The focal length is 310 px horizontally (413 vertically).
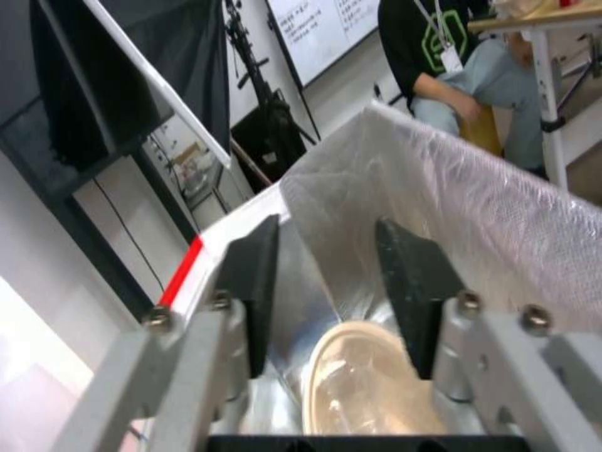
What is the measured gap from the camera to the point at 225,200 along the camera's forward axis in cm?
183.0

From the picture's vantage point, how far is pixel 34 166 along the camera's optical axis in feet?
2.22

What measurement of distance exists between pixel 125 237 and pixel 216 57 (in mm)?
554

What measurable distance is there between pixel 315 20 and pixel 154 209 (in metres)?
1.55

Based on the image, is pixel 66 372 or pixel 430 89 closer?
pixel 66 372

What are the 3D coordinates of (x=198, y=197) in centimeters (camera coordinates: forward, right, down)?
(164.7, -54.8, -13.0)

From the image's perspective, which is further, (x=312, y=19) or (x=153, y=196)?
(x=312, y=19)

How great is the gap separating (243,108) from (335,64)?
74.5 centimetres

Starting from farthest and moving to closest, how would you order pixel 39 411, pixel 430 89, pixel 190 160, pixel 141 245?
1. pixel 190 160
2. pixel 430 89
3. pixel 141 245
4. pixel 39 411

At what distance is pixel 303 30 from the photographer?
2.11m

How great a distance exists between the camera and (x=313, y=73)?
223.8 centimetres

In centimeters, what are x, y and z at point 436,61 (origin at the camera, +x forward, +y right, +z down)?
(147.7, 67.5, -61.9)

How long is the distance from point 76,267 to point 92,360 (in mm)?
189

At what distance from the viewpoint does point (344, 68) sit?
2435 mm

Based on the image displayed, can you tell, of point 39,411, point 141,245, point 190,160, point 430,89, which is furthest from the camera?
point 190,160

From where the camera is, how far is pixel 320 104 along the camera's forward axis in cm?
250.5

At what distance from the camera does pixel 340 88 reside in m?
2.49

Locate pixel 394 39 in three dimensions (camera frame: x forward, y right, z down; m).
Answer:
(1.465, 0.464, -0.693)

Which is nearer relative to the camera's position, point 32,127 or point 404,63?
point 32,127

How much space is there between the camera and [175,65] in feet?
3.31

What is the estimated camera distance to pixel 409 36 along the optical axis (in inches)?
57.36

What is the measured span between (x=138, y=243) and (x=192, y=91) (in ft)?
1.39

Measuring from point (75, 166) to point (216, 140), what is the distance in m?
0.43
